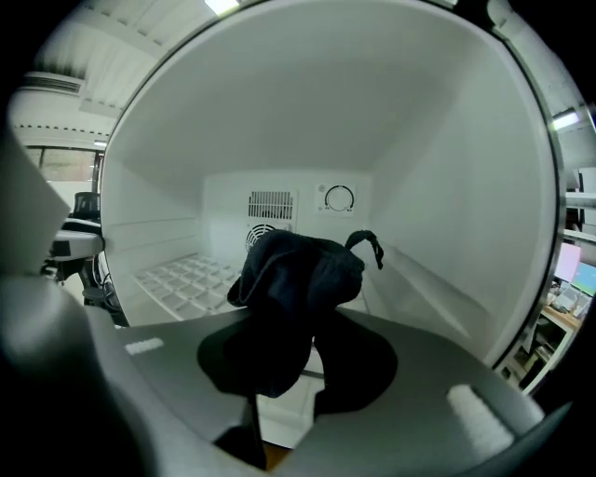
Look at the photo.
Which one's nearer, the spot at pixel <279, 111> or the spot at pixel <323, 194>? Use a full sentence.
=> Of the spot at pixel <279, 111> and the spot at pixel <323, 194>, the shallower in depth is the spot at pixel <279, 111>.
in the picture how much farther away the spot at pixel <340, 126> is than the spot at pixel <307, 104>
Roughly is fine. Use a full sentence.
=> Relative to the camera, the spot at pixel <340, 126> is deeper than the spot at pixel <307, 104> by 21 millimetres.
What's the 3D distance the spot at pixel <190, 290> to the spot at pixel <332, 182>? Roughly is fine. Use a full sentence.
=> As the crow flies, the spot at pixel <190, 290> to the spot at pixel <332, 182> is 263 millimetres.
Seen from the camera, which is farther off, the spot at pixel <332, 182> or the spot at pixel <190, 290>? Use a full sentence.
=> Comparing the spot at pixel <332, 182> with the spot at pixel <190, 290>, the object at greater depth is the spot at pixel <332, 182>.
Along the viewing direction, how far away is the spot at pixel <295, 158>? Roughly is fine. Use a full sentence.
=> The z-distance from the camera to the spot at pixel <295, 158> is 180 millimetres.
